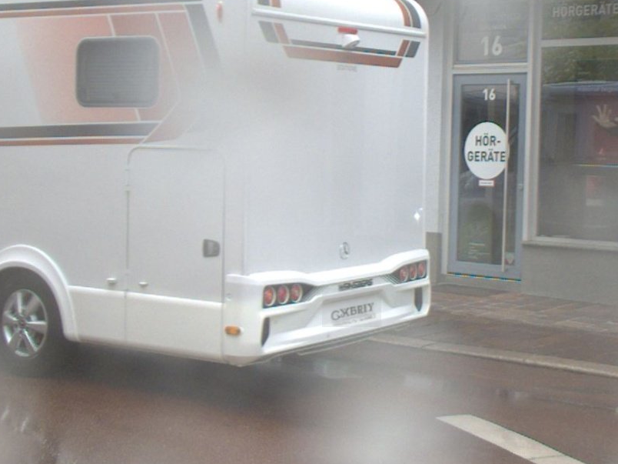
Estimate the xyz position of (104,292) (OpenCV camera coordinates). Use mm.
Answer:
(-1320, 370, 8147)

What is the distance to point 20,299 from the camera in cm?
875

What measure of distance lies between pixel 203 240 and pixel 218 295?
0.35 meters

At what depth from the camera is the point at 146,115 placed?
791 centimetres

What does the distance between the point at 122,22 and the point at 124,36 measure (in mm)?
90

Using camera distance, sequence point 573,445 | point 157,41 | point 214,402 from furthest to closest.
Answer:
point 157,41
point 214,402
point 573,445

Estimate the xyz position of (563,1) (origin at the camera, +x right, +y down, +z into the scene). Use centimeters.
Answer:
(294, -253, 1411)

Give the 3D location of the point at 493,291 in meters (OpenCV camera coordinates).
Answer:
(2.00, 0.61, 13.35)

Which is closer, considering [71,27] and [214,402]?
[214,402]

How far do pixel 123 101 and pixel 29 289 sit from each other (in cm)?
152

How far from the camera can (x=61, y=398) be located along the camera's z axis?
321 inches

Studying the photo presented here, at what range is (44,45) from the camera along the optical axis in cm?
836

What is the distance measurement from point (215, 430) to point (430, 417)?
1.82 meters

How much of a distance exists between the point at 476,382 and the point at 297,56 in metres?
2.77

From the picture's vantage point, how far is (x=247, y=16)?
7301 millimetres

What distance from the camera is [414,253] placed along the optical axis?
8515 mm

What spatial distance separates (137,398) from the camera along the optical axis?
790 cm

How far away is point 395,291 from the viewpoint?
8.20 metres

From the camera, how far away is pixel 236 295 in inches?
297

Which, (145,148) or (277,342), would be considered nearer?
(277,342)

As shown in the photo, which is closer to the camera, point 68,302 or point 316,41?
point 316,41

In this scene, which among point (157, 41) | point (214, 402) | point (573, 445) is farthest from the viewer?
point (157, 41)

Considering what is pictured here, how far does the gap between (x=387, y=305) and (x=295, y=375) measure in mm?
1015
